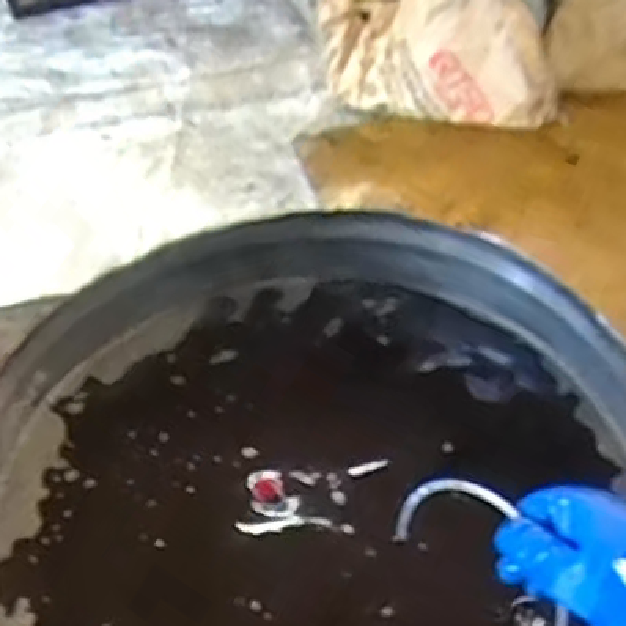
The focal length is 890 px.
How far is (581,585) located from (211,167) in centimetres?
119.5

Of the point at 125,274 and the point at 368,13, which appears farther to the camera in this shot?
the point at 368,13

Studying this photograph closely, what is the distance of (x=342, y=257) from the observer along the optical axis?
3.039ft

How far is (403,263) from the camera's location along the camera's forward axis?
90.5cm

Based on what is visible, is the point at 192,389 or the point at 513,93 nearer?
the point at 192,389

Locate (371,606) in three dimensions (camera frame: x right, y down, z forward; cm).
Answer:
(4.6, 22.9, 69.0)

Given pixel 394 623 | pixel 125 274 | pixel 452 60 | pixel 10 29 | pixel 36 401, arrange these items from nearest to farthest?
1. pixel 394 623
2. pixel 36 401
3. pixel 125 274
4. pixel 452 60
5. pixel 10 29

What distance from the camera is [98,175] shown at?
1574mm

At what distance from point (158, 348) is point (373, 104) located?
0.918 metres

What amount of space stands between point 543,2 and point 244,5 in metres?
0.709

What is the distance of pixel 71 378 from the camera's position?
86.6 centimetres

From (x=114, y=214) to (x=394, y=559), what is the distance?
96.2 cm

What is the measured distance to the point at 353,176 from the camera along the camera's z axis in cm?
161.5

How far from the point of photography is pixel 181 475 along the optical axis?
791 mm

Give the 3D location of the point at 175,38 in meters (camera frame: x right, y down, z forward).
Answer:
(-0.301, -0.599, 1.969)

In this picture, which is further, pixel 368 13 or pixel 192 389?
pixel 368 13

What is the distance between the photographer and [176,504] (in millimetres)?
769

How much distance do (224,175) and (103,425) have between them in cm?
82.6

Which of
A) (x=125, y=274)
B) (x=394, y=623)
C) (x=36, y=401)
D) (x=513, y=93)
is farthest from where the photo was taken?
(x=513, y=93)

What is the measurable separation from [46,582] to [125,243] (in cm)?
85.0

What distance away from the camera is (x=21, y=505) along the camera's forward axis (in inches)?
30.64

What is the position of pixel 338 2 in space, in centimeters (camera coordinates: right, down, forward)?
(4.8, -57.8, 167.7)

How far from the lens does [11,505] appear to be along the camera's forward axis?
30.67 inches
